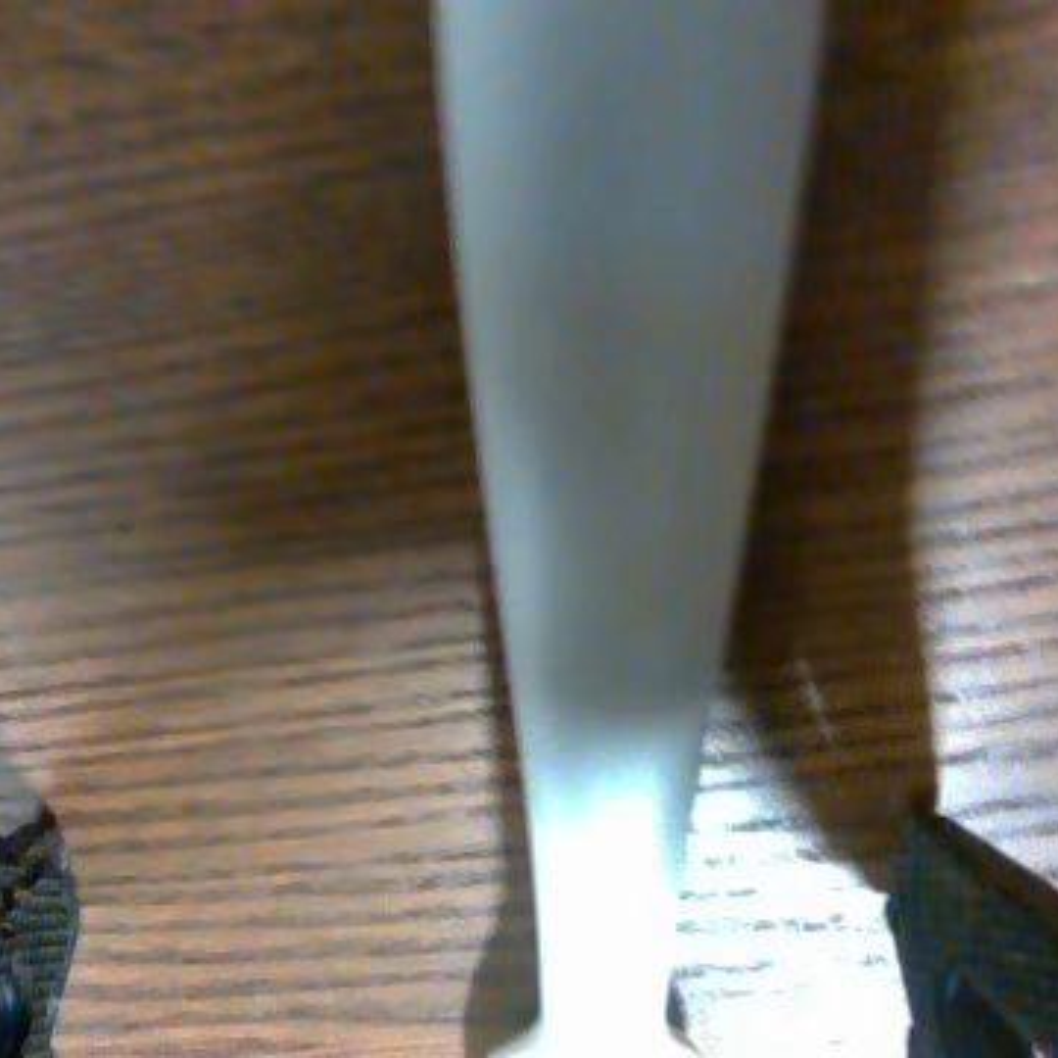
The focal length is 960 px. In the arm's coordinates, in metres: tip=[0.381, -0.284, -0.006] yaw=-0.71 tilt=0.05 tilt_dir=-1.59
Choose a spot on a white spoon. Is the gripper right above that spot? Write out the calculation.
White spoon: at (624, 104)
Going straight down, the gripper lands at: (453, 861)
Offset right in the image ≈ 0.009 m
Offset up in the image ≈ 0.071 m
Image right, in the arm's axes = (cos(yaw), sin(yaw)) = (cos(-0.71), sin(-0.71)) = (0.758, -0.652)
Image up, in the arm's axes = (-sin(yaw), cos(yaw)) = (0.652, 0.758)
Move = offset right × image right + offset up × image up = 0.009 × (0.758, -0.652) + 0.071 × (0.652, 0.758) = (0.053, 0.048) m
Target = tip + move = (0.381, -0.284) + (0.053, 0.048) = (0.434, -0.236) m
Length of the move = √(0.053² + 0.048²) = 0.072 m
Lined up (within 0.02 m)? 0.072 ≥ 0.02, so no
